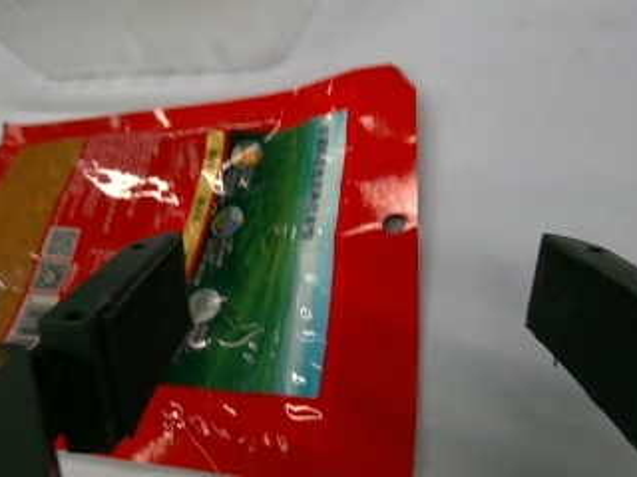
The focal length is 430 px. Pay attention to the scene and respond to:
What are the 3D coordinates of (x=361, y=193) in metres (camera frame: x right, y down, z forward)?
(0.015, -0.016, 0.154)

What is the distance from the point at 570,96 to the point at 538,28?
4.5 centimetres

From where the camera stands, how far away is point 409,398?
118 mm

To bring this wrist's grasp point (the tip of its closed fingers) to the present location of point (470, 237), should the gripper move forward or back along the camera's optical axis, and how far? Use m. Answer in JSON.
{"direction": "forward", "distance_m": 0.029}

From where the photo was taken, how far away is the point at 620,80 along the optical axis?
0.513 feet

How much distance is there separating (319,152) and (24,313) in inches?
5.18

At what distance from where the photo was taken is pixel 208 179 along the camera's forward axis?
0.183 meters

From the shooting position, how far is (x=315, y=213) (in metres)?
0.156

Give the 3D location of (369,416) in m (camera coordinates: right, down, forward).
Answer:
(0.014, 0.049, 0.118)

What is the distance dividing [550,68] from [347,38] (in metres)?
0.100

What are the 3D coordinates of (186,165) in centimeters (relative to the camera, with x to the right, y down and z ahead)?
(-5.8, -3.2, 18.9)

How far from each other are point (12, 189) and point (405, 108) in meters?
0.183

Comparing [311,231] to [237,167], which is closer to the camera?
[311,231]

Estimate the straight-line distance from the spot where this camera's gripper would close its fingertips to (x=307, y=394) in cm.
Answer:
4.3

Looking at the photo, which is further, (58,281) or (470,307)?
(58,281)

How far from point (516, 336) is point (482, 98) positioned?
99 mm

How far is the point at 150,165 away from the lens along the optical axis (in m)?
0.193

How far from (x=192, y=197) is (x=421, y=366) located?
0.113m

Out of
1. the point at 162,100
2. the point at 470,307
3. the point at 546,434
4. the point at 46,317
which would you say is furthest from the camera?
the point at 162,100

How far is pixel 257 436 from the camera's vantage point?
0.125 metres

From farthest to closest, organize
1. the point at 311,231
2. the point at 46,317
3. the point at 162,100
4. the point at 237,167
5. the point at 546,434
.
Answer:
1. the point at 162,100
2. the point at 237,167
3. the point at 311,231
4. the point at 546,434
5. the point at 46,317

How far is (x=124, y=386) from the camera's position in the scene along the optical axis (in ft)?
0.232

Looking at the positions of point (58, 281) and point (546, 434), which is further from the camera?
point (58, 281)

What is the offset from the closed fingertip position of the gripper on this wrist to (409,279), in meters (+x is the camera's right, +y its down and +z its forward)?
(0.019, 0.006, 0.022)

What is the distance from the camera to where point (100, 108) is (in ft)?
0.871

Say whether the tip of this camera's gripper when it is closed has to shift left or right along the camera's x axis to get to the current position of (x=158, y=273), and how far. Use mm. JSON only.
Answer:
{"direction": "left", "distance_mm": 40}

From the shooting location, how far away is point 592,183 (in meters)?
0.138
